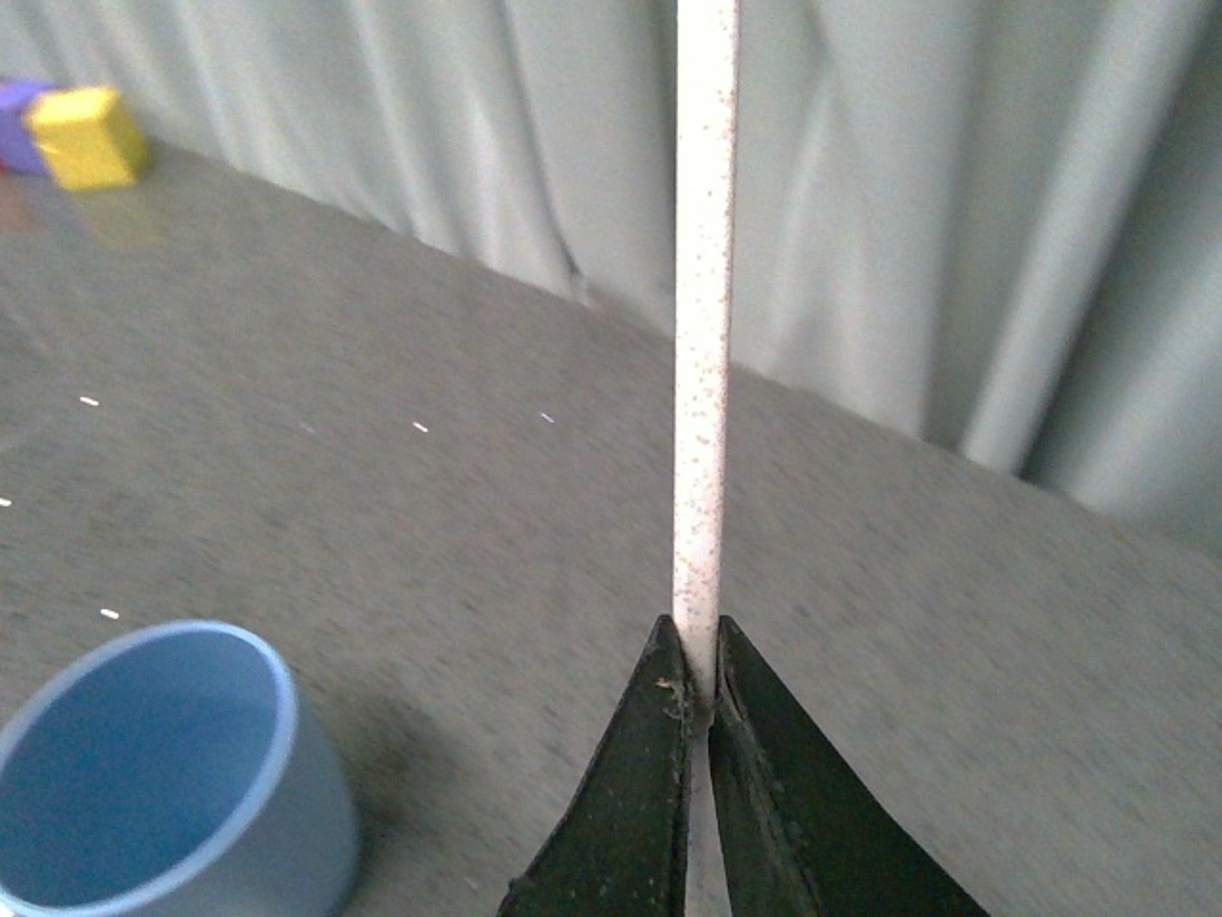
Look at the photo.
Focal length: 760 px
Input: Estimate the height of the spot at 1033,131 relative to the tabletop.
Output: 15.8 cm.
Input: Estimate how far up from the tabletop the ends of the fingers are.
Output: 20.9 cm.
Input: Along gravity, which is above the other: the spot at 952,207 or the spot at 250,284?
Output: The spot at 952,207.
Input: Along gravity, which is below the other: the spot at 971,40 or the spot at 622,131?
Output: The spot at 622,131.
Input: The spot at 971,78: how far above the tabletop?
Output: 17.9 cm.
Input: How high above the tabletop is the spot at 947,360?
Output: 3.0 cm.
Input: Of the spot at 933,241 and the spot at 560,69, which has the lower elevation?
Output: The spot at 933,241.
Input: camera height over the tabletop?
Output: 29.8 cm.
